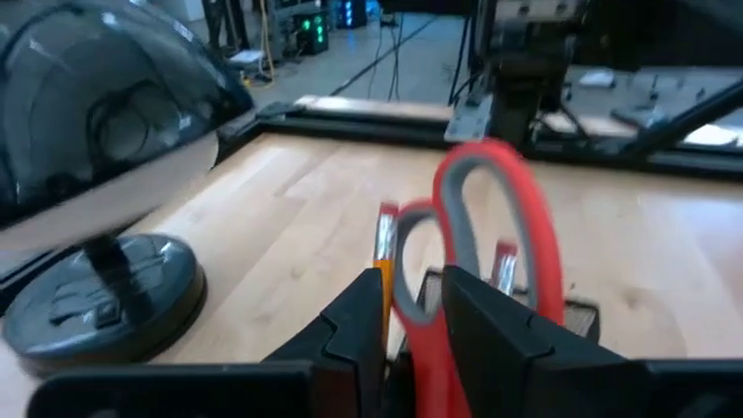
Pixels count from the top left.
<question>Horizontally speaking, is the black desk lamp at x=120, y=94 between the red-handled scissors at x=491, y=156 and the right edge of the image?
A) no
B) yes</question>
<answer>A)</answer>
<question>Which way in the image would the red-handled scissors at x=491, y=156 need to slide to cover the black desk lamp at x=120, y=94, right or left?
A) left
B) right</question>
<answer>A)</answer>
